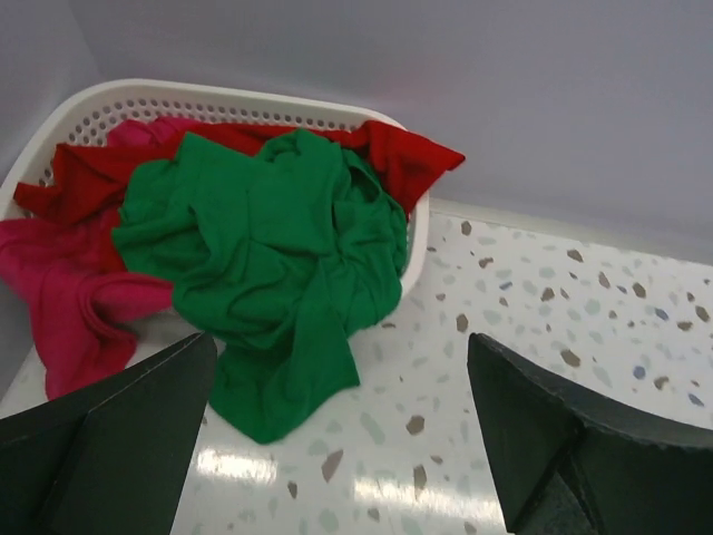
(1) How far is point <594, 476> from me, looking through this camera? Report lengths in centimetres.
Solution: 6.9 centimetres
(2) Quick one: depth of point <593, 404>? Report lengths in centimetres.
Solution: 8.4 centimetres
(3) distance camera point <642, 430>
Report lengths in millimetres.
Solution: 67 millimetres
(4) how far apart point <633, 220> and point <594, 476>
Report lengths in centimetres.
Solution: 53.4 centimetres
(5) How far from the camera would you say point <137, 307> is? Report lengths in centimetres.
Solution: 32.2 centimetres
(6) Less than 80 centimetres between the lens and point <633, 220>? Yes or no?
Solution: yes
